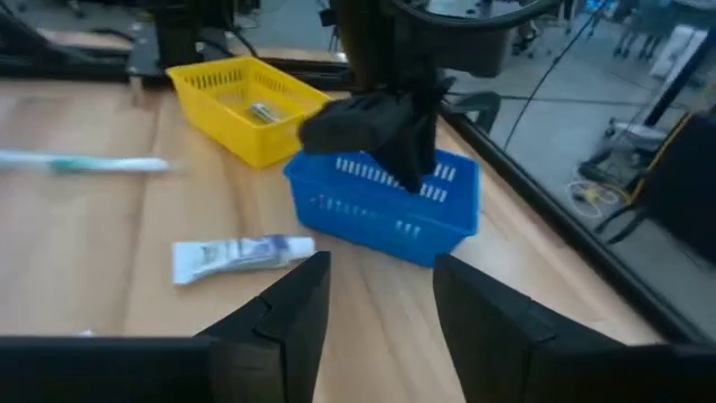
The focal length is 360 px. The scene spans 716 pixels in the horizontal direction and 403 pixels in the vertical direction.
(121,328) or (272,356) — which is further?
(121,328)

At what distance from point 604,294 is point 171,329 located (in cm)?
34.5

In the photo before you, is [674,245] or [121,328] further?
[674,245]

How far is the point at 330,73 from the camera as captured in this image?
0.572m

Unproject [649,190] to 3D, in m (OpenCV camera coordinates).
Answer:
(1.529, -0.061, 1.871)

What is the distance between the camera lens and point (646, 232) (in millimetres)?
1911

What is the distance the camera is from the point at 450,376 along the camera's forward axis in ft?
0.766

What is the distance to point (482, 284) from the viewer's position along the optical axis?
82 millimetres

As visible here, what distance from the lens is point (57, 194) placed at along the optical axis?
0.961 ft

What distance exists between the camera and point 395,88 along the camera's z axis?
0.787 feet

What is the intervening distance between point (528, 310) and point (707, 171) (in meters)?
2.196

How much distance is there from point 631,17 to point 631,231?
11.801ft

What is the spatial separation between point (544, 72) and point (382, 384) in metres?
4.570

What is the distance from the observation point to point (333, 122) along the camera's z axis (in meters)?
0.198

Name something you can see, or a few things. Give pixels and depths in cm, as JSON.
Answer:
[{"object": "basket wall", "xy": [380, 207], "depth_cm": 27.1}]

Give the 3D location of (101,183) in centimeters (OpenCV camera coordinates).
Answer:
(-22.0, -1.7, 31.2)

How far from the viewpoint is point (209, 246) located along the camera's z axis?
0.261 metres

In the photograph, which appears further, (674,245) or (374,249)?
(674,245)
